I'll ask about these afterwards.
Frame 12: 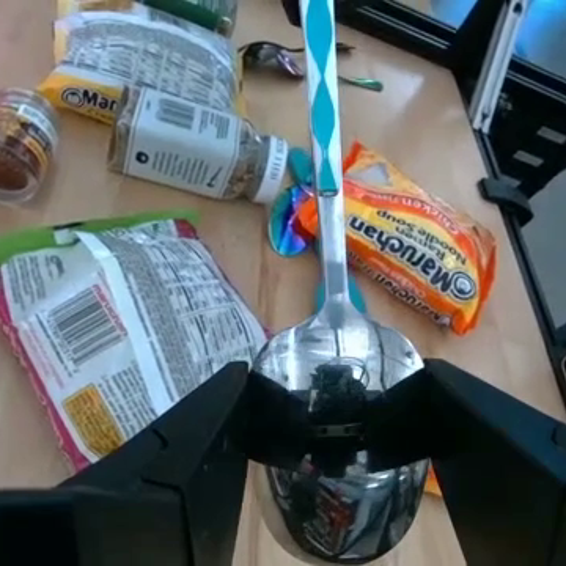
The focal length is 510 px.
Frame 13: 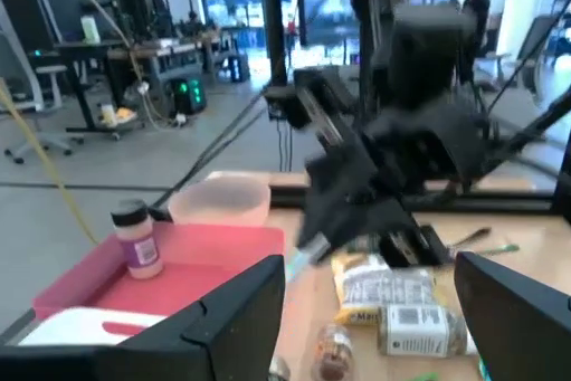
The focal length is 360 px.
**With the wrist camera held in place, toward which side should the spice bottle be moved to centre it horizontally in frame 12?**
Right.

